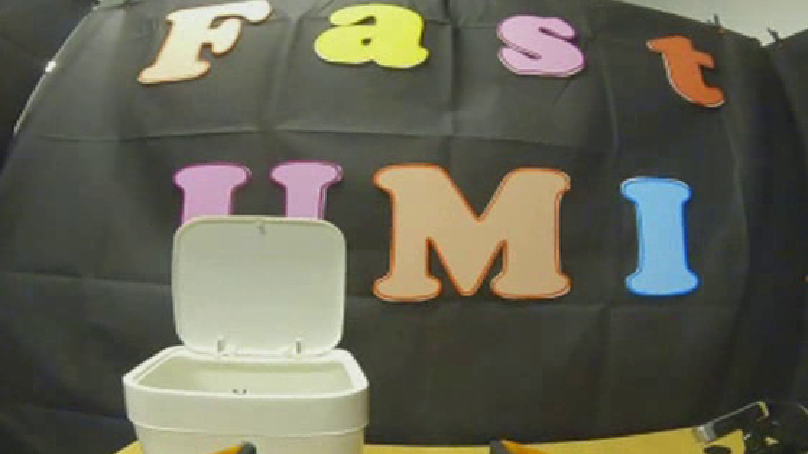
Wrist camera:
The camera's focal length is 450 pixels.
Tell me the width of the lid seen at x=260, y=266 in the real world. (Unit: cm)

20 cm

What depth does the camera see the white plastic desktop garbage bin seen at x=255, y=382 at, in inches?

20 in

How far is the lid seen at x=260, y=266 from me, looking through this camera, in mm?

507 mm

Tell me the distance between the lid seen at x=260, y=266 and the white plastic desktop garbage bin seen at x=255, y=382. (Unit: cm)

16 cm

